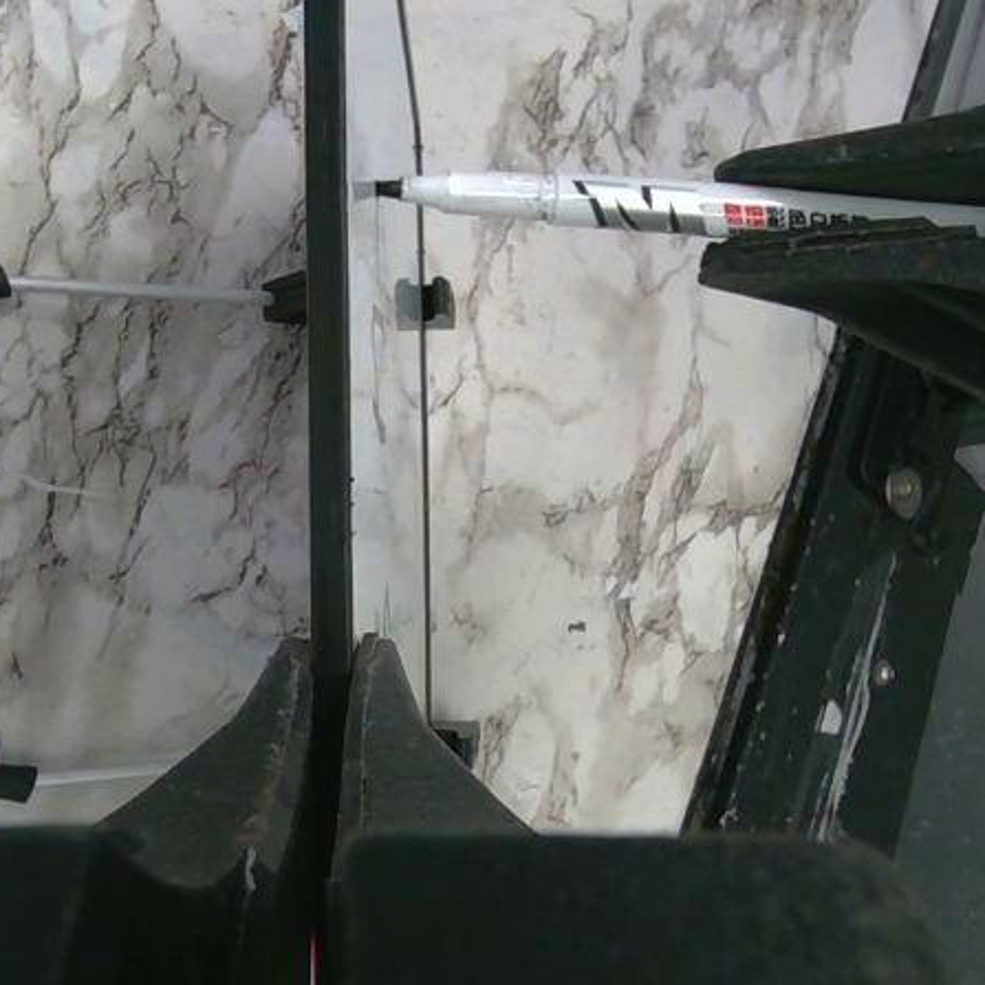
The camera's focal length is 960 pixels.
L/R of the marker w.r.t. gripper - Right
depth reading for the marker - 18.1 centimetres
